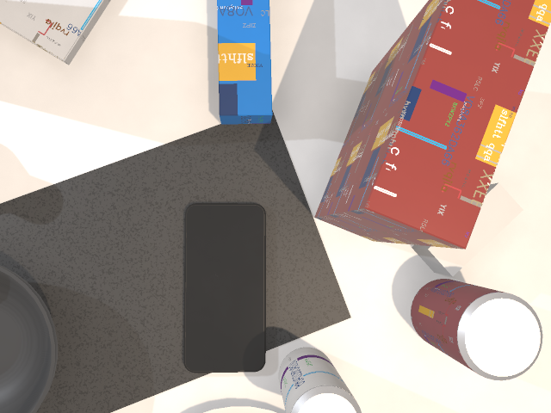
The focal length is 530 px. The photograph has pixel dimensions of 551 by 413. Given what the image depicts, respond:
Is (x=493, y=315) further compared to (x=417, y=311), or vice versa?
(x=417, y=311)

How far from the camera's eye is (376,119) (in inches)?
14.91

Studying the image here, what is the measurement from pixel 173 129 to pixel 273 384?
0.858ft

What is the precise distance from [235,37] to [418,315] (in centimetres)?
30.3

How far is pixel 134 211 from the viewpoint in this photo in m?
0.506

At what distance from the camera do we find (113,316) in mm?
501

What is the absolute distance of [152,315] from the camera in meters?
0.503

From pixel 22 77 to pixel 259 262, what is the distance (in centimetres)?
28.6

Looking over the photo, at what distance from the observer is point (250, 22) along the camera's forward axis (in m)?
0.480

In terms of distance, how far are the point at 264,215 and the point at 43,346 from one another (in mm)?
233

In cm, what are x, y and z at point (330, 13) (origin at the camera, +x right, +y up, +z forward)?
(5.4, 19.1, 52.6)

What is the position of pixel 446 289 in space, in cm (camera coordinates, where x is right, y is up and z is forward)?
(14.9, -7.2, 46.4)

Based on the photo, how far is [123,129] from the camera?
0.510m

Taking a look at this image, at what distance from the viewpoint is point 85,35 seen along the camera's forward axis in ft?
1.665

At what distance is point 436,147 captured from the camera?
300 millimetres

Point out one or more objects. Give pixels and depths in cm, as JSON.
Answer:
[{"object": "box", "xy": [436, 122], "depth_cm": 30.1}, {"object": "phone", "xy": [225, 287], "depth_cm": 49.9}, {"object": "can", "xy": [479, 327], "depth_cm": 39.7}]

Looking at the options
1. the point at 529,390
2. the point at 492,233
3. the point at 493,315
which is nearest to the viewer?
the point at 493,315

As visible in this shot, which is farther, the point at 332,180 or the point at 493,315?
the point at 332,180
